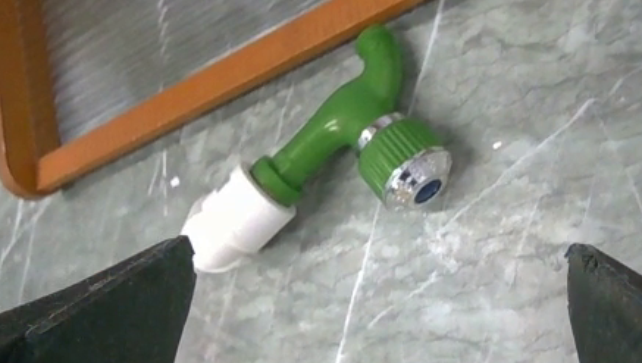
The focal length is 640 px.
The depth of the spot at pixel [472, 260] is 29.0 cm.
Out of the spot at pixel [287, 347] and the spot at pixel [387, 180], closest to the camera is the spot at pixel [387, 180].
The camera depth at the spot at pixel [536, 63] is 27.9 cm.
The camera depth at the spot at pixel [385, 297] is 31.3 cm.
